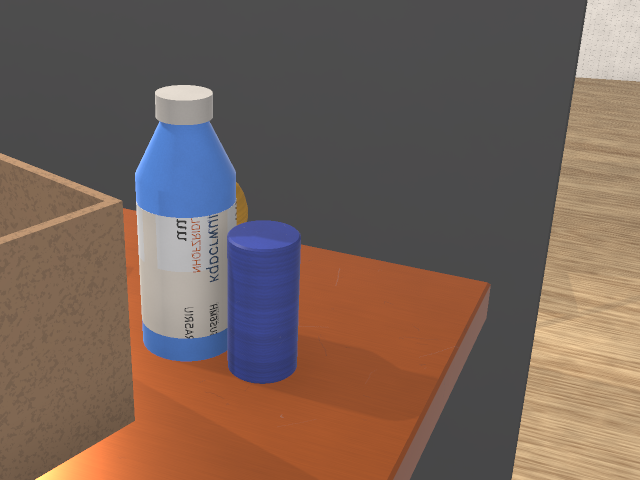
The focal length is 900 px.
Relative to the camera, is the spot at (545, 54) nearer than the cylinder located at (263, 300)?
=> No
Depth estimate for the bottle located at (184, 228), please. I need it in inches. A rough figure will do.
=> 19in
Work out how far the spot at (108, 170) is from the camera's viewpoint. I need it in inches. A rough figure will do.
=> 40in
I'm checking: the spot at (213, 224) further than 40in from the camera?
=> No
Which one is closer up, the spot at (303, 310) or the spot at (9, 356)?
=> The spot at (9, 356)
depth from camera for the spot at (120, 421)
I need it in inches. A rough figure will do.
=> 18in
